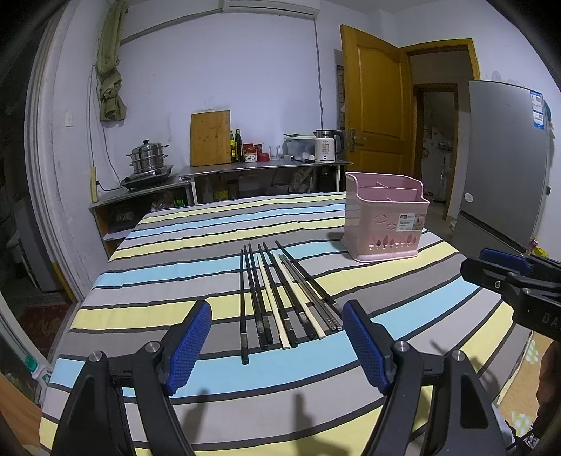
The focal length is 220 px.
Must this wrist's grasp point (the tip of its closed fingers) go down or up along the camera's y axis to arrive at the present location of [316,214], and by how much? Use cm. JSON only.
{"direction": "up", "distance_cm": 11.6}

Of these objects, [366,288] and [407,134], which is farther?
[407,134]

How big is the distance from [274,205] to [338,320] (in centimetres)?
44.9

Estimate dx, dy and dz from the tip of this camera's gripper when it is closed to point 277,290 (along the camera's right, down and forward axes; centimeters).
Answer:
(0.0, 2.8, 16.5)

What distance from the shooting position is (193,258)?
378mm

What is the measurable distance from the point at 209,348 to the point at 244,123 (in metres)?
1.705

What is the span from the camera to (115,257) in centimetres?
38.0

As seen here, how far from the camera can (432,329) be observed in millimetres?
206

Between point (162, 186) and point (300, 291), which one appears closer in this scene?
point (300, 291)

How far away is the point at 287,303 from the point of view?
27.7 centimetres

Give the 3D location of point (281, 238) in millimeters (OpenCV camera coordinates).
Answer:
(6, -14, 438)

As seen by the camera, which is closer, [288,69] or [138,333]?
[138,333]

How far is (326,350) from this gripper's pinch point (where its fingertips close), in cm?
12.1

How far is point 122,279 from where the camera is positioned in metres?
0.314

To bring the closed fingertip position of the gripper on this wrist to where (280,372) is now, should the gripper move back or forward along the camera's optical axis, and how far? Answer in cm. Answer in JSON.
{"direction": "forward", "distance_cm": 5.7}

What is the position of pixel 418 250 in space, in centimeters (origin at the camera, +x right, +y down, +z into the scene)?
(28.9, 1.1, 37.6)

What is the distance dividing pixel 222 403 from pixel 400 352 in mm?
168

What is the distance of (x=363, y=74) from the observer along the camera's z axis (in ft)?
3.968

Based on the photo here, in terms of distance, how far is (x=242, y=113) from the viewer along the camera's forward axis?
4.826ft

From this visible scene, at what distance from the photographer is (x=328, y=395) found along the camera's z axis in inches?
6.32

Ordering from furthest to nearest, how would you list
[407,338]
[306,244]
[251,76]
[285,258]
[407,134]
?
[407,134] → [251,76] → [306,244] → [285,258] → [407,338]

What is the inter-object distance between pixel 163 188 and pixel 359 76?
1643 mm

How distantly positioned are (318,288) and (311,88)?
1.881 m

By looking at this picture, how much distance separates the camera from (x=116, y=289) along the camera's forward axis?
28.9cm

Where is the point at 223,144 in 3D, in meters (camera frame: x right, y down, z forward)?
(-0.416, -0.763, 1.477)

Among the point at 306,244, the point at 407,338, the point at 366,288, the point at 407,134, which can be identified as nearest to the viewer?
the point at 407,338

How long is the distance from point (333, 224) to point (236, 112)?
57.41 inches
